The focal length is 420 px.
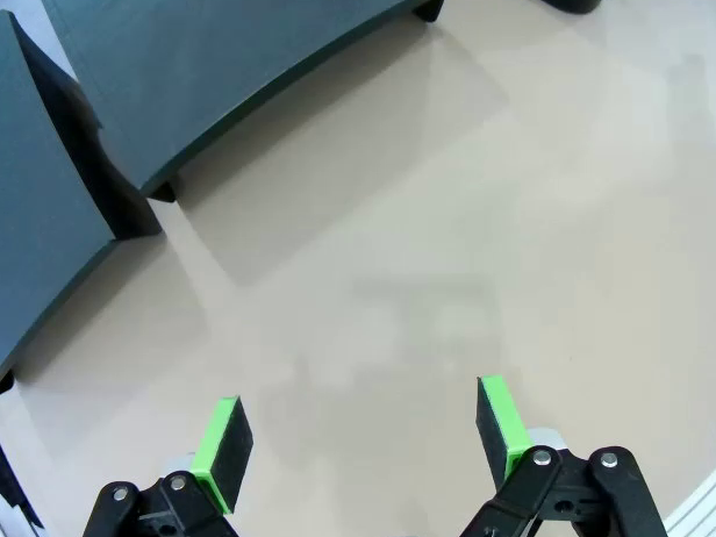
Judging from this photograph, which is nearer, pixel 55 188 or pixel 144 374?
pixel 55 188

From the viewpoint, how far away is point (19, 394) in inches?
11.16

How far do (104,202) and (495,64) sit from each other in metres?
0.268

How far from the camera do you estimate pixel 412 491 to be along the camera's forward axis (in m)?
0.230

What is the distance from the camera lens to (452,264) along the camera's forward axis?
0.243 m

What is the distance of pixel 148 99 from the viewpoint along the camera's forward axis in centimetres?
20.6

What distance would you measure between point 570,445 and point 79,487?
1.228ft

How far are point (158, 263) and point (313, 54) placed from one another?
17.4 cm

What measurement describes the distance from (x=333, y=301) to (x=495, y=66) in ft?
0.626

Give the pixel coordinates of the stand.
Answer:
[250, 51]

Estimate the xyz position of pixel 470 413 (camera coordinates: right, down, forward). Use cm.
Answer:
(6.6, 8.4, 23.1)

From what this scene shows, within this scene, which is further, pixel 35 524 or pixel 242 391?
pixel 35 524

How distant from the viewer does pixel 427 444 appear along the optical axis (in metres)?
0.233

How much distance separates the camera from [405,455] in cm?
23.4

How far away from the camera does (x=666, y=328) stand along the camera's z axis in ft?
0.713

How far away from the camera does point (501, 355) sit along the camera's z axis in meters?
0.233

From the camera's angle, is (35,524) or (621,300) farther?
(35,524)

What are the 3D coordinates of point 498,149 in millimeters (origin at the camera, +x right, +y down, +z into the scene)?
(87, -75, 247)

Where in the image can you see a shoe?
(574,2)
